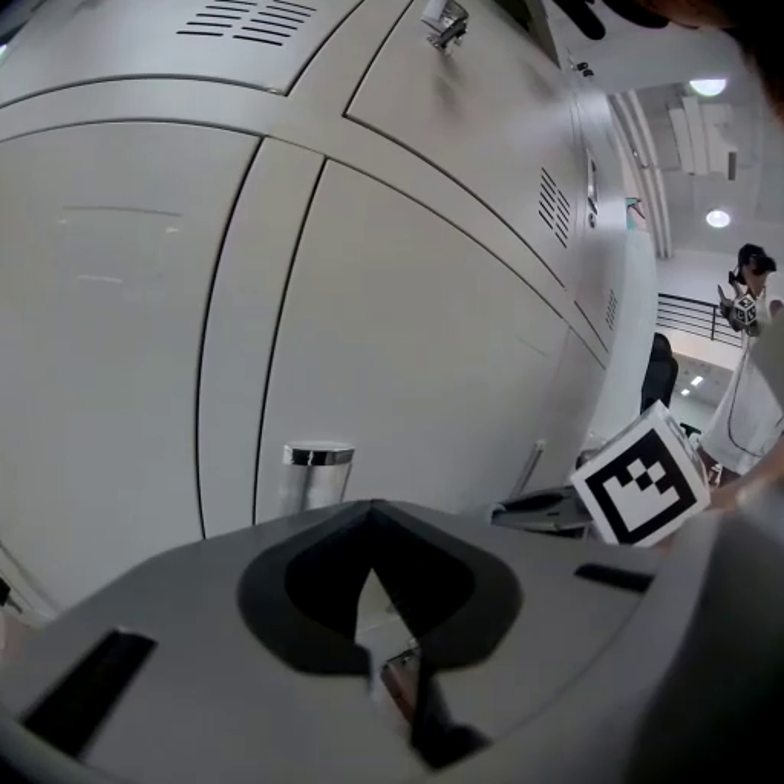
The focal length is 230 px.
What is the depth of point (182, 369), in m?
0.09
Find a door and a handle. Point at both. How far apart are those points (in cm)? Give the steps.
Door: at (398, 352), depth ≈ 12.9 cm
Handle: at (316, 467), depth ≈ 12.8 cm
Gap across the image ≈ 8.1 cm
Depth gap = 12.9 − 12.8 = 0.1 cm
Total distance = √(gap across the image² + depth gap²) = √(8.1² + 0.1²) = 8.1 cm
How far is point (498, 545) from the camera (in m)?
0.06
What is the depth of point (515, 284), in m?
0.16
